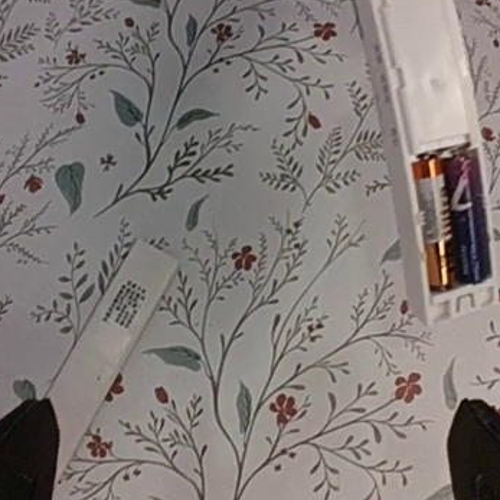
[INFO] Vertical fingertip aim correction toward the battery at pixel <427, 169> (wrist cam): up
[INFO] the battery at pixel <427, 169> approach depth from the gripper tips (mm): 75
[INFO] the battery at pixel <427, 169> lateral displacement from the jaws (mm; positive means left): -54
